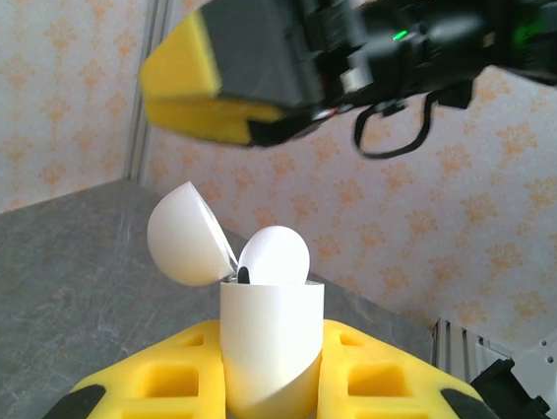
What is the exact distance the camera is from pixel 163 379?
0.241 ft

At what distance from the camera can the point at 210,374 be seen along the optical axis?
2.80 inches

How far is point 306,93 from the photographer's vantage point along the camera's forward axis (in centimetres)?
16.6

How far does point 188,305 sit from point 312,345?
20.40 inches

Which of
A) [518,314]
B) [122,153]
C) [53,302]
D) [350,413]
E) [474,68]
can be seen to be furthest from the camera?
[122,153]

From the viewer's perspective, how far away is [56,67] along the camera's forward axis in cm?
63.0

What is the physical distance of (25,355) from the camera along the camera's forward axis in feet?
1.352

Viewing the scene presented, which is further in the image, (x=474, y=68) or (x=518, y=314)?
(x=518, y=314)

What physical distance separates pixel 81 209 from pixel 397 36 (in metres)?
0.661

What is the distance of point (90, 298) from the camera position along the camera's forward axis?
515 mm

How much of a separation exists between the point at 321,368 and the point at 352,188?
0.669 metres

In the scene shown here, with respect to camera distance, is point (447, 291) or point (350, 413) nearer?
point (350, 413)

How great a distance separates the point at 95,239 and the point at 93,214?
0.084m

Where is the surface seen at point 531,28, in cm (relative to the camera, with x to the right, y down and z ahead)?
(13.1, -9.4, 20.1)

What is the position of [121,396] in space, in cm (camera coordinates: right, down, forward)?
(-2.7, 3.2, 6.6)

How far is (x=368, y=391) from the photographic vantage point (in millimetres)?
75

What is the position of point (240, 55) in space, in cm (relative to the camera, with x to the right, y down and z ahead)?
(-1.5, -6.2, 15.4)

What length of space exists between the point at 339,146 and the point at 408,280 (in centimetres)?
28.3

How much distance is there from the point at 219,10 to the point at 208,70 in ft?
0.082

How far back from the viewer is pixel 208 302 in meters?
0.581

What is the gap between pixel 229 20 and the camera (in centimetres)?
15.3

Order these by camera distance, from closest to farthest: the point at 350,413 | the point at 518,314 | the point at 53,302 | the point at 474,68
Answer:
the point at 350,413, the point at 474,68, the point at 53,302, the point at 518,314
